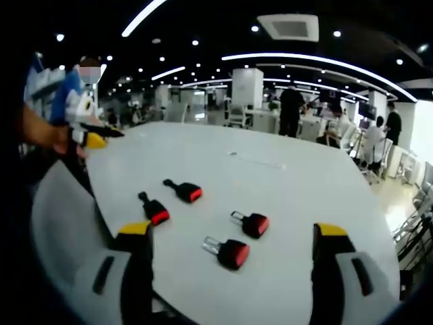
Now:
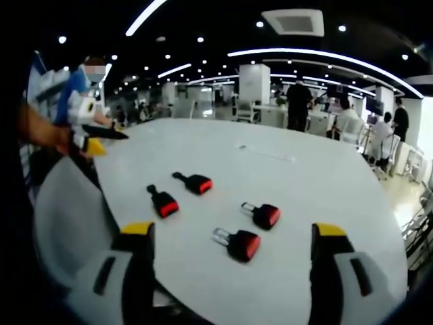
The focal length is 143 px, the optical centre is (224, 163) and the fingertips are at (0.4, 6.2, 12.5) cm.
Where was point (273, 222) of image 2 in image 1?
[262, 231]
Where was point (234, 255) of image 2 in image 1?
[224, 264]
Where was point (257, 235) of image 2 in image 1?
[246, 244]
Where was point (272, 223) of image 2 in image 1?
[261, 232]
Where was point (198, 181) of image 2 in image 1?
[188, 189]
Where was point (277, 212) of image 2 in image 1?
[266, 221]
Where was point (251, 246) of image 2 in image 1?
[240, 254]
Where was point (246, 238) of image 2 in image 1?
[235, 247]
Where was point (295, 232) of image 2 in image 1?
[285, 241]
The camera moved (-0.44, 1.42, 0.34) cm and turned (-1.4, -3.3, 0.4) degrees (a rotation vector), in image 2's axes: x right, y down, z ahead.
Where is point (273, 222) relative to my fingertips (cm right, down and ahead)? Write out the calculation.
Same point in image 1: (262, 231)
Lens distortion: too large to triangulate
Estimated depth ≈ 25.7 cm
Right of the camera ≈ 9.9 cm
Down from the camera ≈ 11.8 cm
Offset = (right, down, depth) − fingertips = (9.9, 11.8, 25.7) − (0.4, 6.2, 12.5) = (9.5, 5.6, 13.2) cm
Would closing now pinch that exact spot? no
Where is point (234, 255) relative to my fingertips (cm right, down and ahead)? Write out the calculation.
Same point in image 1: (224, 264)
Lens distortion: too large to triangulate
Estimated depth ≈ 21.4 cm
Right of the camera ≈ 1.9 cm
Down from the camera ≈ 16.3 cm
Offset = (right, down, depth) − fingertips = (1.9, 16.3, 21.4) − (0.4, 6.2, 12.5) = (1.5, 10.1, 8.9) cm
Would closing now pinch that exact spot? no
